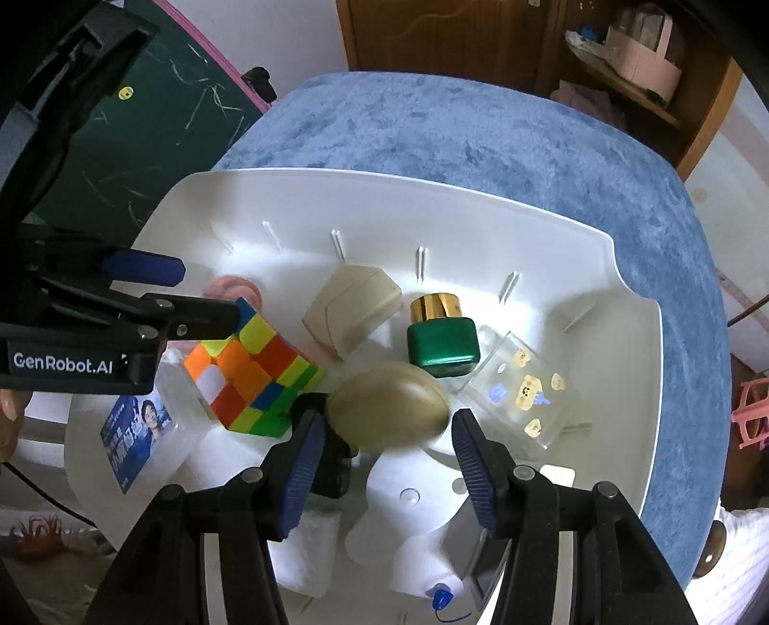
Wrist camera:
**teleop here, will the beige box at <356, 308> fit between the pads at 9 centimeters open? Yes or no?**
yes

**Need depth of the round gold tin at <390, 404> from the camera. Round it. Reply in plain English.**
The distance from the camera to the round gold tin at <390, 404> is 12 centimeters.

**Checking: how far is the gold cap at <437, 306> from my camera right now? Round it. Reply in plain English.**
Looking through the camera, the gold cap at <437, 306> is about 16 centimeters away.

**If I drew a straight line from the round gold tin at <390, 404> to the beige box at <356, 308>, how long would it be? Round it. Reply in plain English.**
Straight-line distance, the round gold tin at <390, 404> to the beige box at <356, 308>: 7 centimeters.

